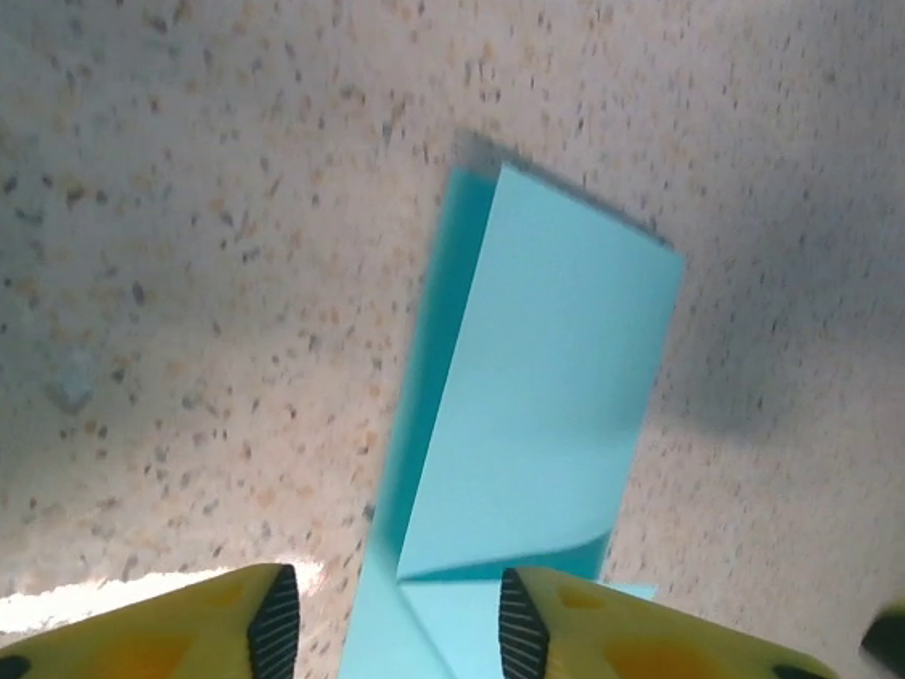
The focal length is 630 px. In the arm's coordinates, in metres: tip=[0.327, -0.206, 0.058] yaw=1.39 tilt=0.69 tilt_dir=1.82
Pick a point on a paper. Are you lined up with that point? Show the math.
Paper: at (545, 309)
Where the gripper would land if lowered straight down: (262, 488)
Error right in the image ≈ 0.084 m
Error up in the image ≈ 0.032 m
Image right, in the arm's axes = (cos(yaw), sin(yaw)) = (cos(1.39), sin(1.39)) = (0.180, 0.984)
Image up, in the arm's axes = (-sin(yaw), cos(yaw)) = (-0.984, 0.180)
Move = error right × image right + error up × image up = 0.084 × (0.180, 0.984) + 0.032 × (-0.984, 0.180) = (-0.016, 0.088) m
Target = tip + move = (0.327, -0.206) + (-0.016, 0.088) = (0.311, -0.118) m
Length of the move = √((-0.016)² + 0.088²) = 0.089 m
Lined up (within 0.02 m)? 0.089 ≥ 0.02, so no
